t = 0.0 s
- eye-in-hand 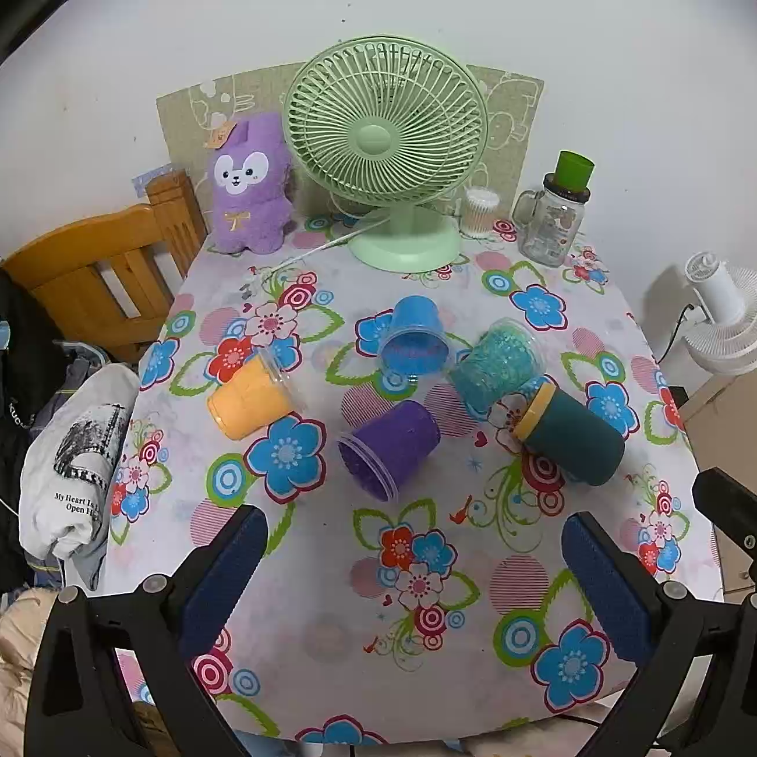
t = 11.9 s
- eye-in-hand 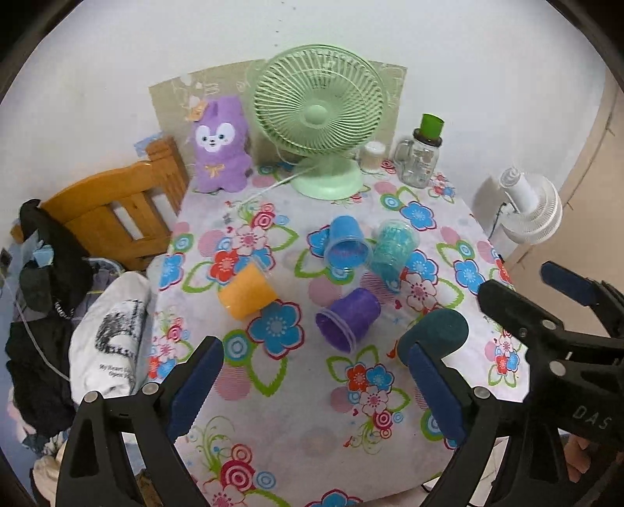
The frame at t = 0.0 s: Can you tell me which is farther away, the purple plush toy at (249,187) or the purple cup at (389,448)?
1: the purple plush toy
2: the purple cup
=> 1
